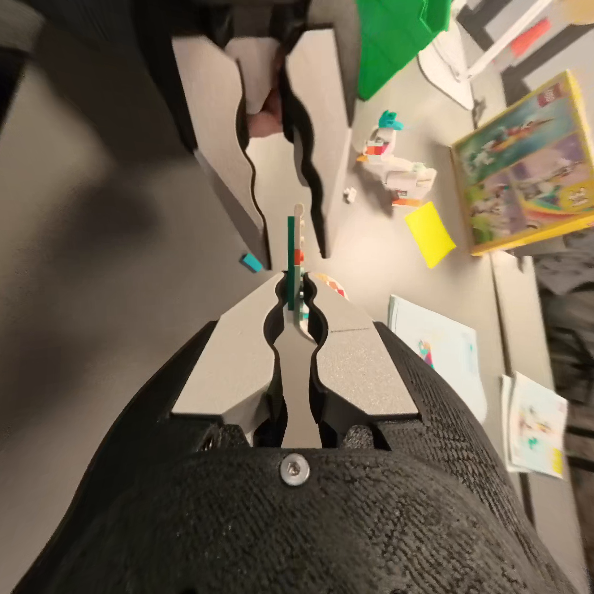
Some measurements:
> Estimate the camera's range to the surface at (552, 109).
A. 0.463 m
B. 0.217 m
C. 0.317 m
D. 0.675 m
C. 0.317 m
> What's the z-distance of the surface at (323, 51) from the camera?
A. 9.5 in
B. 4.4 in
B. 4.4 in
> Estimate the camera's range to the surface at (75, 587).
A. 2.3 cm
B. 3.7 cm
B. 3.7 cm
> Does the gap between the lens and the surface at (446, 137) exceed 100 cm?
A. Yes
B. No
B. No
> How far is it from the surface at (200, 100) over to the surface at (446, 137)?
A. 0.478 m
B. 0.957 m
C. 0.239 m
A. 0.478 m
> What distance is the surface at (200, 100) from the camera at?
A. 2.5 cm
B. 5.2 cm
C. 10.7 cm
C. 10.7 cm
